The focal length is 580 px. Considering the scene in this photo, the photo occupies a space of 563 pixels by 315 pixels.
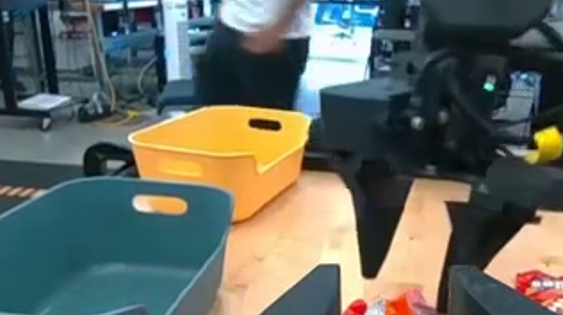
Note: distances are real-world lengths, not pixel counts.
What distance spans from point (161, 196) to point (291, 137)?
285 millimetres

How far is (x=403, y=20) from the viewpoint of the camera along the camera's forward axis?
1.096m

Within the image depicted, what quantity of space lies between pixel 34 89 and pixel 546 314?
15.386 feet

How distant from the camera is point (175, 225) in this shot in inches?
19.13

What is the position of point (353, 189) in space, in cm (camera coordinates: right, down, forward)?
(4.8, 2.1, 37.6)

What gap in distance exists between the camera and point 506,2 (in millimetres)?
246

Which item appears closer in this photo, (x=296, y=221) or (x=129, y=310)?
(x=129, y=310)

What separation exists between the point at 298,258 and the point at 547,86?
79.7cm

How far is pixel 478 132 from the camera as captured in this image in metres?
0.305

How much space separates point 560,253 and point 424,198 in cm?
18.1

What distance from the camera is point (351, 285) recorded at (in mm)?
477

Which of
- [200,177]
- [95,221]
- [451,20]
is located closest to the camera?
[451,20]

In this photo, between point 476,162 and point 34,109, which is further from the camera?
point 34,109

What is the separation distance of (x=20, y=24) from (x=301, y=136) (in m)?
4.068

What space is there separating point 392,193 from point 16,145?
11.484 feet

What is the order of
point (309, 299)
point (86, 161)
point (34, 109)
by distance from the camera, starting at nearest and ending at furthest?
point (309, 299) → point (86, 161) → point (34, 109)

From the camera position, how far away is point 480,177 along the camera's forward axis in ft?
1.014

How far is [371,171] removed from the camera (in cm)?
37.1

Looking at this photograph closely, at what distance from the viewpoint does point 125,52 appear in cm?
441.5

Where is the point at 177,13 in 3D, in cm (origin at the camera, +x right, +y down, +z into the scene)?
(-60.7, -85.8, 360.5)

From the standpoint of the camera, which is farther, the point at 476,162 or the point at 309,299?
the point at 476,162

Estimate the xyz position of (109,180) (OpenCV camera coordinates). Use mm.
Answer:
(-138, 20, 491)

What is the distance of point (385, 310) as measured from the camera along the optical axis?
37.2cm
